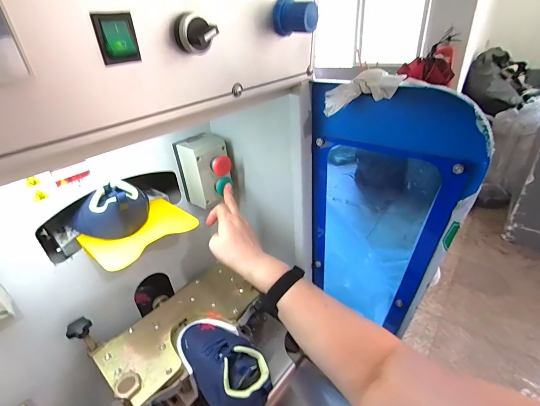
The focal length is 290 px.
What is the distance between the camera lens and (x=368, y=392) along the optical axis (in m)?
0.333

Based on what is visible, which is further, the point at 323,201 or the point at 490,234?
the point at 490,234

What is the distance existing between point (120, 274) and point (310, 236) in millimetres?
359

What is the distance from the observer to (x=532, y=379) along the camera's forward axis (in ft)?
4.433

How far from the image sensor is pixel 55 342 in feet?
1.567

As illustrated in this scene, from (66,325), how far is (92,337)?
45mm

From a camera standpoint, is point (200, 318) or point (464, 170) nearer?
point (464, 170)

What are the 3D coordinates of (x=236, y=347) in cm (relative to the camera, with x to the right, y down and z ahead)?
(-5.3, 23.0, 45.9)

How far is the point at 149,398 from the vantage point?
429 mm

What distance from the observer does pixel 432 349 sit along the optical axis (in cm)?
150.4

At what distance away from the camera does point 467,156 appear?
1.058 feet

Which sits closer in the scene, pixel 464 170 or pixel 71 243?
pixel 464 170

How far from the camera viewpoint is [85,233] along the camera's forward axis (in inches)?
17.21

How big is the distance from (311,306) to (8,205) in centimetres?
42.8

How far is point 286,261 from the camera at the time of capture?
0.581 m

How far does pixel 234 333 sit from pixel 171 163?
34.1 cm

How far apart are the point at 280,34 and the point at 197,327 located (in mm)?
487

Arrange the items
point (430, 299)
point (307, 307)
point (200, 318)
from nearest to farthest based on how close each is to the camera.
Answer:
point (307, 307) < point (200, 318) < point (430, 299)

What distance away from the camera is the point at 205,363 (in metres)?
0.463

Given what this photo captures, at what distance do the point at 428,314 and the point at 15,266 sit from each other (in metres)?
1.928

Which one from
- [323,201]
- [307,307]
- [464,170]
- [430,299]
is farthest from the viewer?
[430,299]

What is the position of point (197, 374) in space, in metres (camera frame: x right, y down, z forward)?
(-0.118, 0.278, 0.469)

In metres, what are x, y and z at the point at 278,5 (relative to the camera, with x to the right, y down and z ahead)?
(0.009, -0.200, 0.294)
